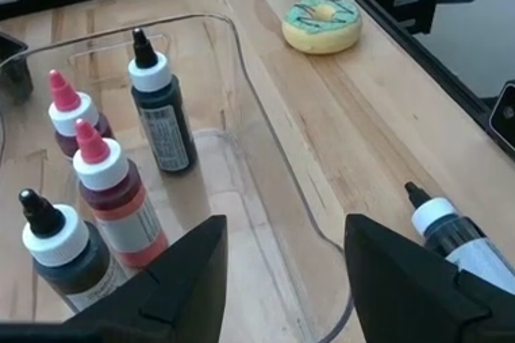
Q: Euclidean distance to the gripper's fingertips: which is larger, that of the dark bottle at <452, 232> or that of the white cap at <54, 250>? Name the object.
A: the dark bottle
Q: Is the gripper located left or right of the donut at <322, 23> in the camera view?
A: left
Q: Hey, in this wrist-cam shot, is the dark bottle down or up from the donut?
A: down
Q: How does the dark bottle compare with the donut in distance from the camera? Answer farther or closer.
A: closer
